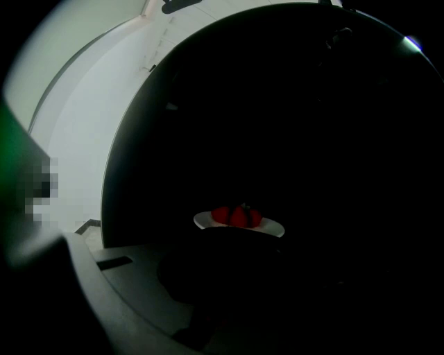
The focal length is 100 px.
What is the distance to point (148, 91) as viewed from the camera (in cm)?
11.3

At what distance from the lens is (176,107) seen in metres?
0.163
